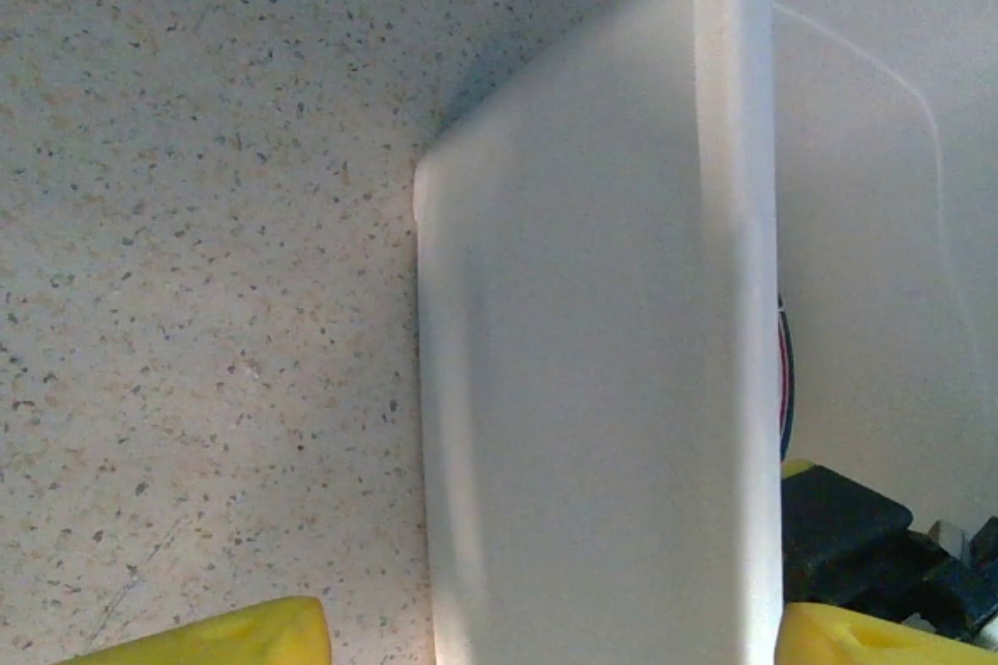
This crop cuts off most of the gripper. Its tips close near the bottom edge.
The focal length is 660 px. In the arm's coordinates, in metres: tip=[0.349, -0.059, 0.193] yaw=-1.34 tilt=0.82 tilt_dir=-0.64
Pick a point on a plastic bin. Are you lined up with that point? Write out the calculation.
Plastic bin: at (603, 269)
Spot straight below the gripper: (230, 498)
Error right in the picture ≈ 0.058 m
Error up in the picture ≈ 0.068 m
Picture right, in the arm's axes = (cos(yaw), sin(yaw)) = (cos(-1.34), sin(-1.34)) = (0.229, -0.973)
Picture up, in the arm's axes = (-sin(yaw), cos(yaw)) = (0.973, 0.229)
Move = error right × picture right + error up × picture up = 0.058 × (0.229, -0.973) + 0.068 × (0.973, 0.229) = (0.079, -0.041) m
Target = tip + move = (0.349, -0.059) + (0.079, -0.041) = (0.428, -0.100) m
Length of the move = √(0.079² + (-0.041)²) = 0.089 m
Lined up (within 0.02 m)? 0.089 ≥ 0.02, so no
